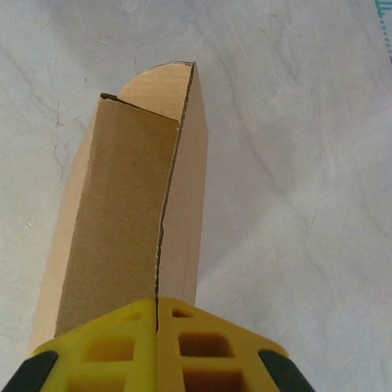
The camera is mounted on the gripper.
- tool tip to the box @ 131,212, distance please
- The Euclidean distance from the gripper fingertips to the box @ 131,212 is 0.052 metres.
